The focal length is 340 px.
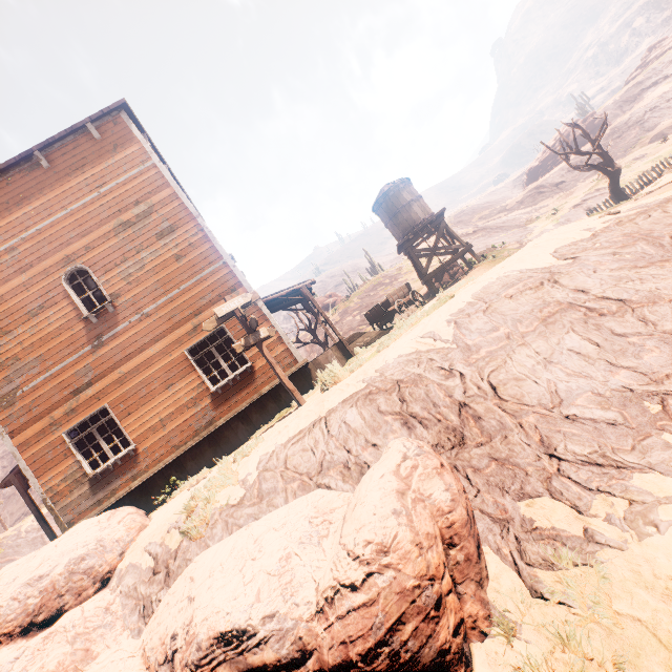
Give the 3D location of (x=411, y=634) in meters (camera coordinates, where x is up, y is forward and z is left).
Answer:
(-2.29, 2.57, -0.57)

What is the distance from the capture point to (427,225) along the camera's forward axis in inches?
678

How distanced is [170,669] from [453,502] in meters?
3.27

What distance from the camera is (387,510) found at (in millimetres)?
3154

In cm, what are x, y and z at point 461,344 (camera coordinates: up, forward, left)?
(-13, 500, -187)

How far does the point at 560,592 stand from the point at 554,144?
6958 cm

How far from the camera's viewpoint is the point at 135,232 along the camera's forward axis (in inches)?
412

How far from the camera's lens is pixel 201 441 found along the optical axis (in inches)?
391

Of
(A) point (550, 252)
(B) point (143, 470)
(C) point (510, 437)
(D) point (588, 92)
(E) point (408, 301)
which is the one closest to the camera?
(C) point (510, 437)

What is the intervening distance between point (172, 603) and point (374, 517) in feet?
9.44

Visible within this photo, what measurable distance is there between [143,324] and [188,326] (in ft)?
4.33

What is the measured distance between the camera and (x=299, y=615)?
2916 mm

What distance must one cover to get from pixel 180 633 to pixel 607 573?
3.98m

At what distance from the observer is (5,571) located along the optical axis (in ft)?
17.1

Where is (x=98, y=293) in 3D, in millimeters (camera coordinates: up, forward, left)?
(1867, 14750, 10440)

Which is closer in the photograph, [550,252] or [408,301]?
[550,252]

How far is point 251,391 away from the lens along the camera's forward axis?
1013 centimetres

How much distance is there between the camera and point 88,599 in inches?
192

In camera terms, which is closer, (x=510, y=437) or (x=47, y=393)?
(x=510, y=437)

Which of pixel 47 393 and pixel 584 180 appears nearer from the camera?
pixel 47 393

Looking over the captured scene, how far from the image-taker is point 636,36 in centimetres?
7112

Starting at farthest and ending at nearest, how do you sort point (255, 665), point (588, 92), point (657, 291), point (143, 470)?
point (588, 92)
point (143, 470)
point (657, 291)
point (255, 665)

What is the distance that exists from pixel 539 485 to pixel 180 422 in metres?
9.26
